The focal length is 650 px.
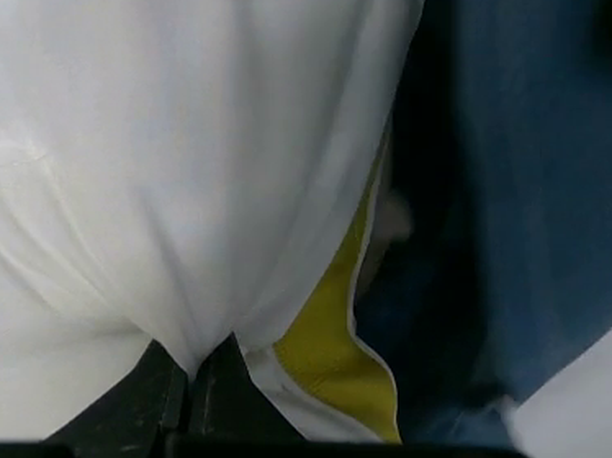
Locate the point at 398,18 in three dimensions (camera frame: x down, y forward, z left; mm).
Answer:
(-55, 177, -24)

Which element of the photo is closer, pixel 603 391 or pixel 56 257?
pixel 56 257

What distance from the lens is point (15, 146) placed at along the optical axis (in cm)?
18.2

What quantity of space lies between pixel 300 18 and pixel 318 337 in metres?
0.084

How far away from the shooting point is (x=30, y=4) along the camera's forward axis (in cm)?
17.0

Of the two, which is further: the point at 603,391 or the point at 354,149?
the point at 603,391

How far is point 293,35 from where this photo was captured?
16.9cm

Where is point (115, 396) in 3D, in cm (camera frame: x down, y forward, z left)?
(2.6, 9.4, 2.9)

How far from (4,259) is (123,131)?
5.5 centimetres

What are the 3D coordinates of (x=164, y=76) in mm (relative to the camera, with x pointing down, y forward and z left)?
(-40, 167, 37)

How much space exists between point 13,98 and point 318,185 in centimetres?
9.1

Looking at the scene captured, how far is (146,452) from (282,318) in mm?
93

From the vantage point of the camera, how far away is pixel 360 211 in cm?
17.8

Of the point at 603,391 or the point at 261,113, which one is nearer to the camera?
the point at 261,113

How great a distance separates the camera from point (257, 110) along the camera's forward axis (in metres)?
0.168

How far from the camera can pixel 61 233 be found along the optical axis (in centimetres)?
18.0

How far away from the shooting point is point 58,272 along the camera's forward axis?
0.596 feet

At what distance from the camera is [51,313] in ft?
0.606

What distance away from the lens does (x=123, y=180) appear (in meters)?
0.170

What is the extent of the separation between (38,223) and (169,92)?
0.184 feet
